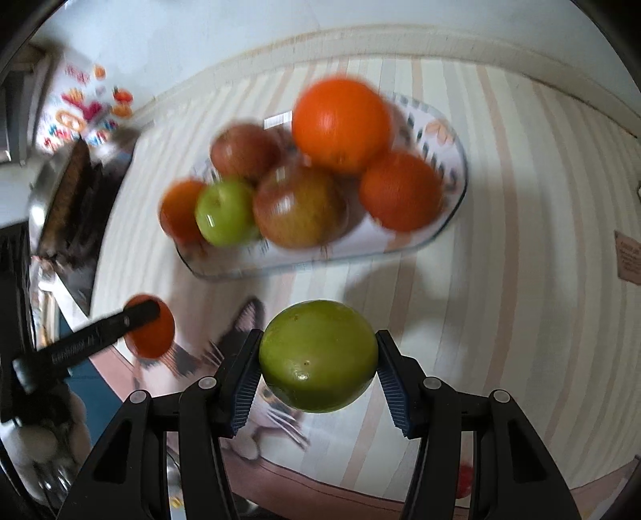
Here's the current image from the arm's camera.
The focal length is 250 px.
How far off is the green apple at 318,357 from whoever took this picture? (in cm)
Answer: 8.4 cm
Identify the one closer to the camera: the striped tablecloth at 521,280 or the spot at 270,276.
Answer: The striped tablecloth at 521,280
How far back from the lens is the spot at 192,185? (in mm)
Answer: 187 mm
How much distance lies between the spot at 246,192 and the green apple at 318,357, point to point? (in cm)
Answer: 12.7 cm
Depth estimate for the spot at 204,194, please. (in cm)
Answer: 16.2 cm
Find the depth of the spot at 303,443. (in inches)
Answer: 6.6 in
